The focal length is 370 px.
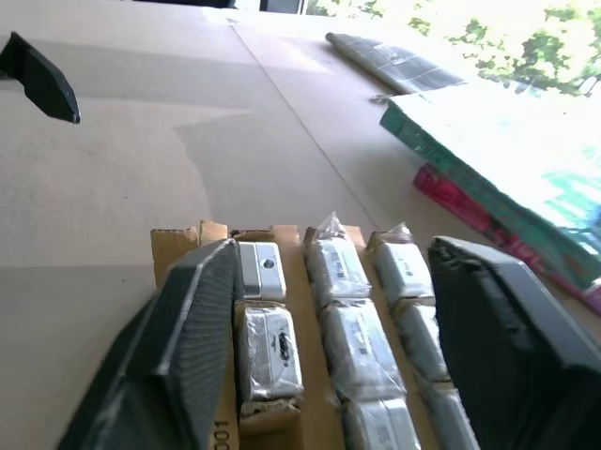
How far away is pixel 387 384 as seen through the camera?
146 millimetres

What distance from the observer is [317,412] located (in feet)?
0.47

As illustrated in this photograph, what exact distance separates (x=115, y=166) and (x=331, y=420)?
238mm

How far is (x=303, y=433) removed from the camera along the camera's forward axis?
0.453 feet

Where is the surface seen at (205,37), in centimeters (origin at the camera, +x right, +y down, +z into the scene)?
(-12.1, -25.0, 49.5)

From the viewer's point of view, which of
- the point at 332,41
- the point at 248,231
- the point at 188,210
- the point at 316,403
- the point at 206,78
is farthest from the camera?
the point at 332,41

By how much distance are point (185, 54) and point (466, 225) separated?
14.52 inches

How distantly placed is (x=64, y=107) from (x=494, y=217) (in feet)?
0.93

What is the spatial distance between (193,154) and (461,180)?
21.6 cm

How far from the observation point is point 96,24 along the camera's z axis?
1.515ft

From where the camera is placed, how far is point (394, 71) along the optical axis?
0.50 meters

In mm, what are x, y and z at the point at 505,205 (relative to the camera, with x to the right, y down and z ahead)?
(149, -13, 262)

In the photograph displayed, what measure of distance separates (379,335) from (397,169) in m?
0.22

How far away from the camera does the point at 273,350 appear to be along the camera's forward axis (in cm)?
14.5

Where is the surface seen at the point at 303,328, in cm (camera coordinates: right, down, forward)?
(0.4, 4.8, 16.9)

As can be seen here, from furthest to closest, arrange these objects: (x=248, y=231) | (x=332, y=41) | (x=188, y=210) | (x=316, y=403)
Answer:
(x=332, y=41)
(x=188, y=210)
(x=248, y=231)
(x=316, y=403)

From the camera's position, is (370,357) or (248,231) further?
(248,231)

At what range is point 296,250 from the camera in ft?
0.66

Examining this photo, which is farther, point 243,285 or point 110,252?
point 110,252

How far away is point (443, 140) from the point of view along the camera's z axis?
0.972 feet

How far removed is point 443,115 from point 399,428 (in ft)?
0.88

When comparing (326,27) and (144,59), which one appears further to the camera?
(326,27)

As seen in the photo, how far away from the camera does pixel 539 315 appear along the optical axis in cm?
6.2
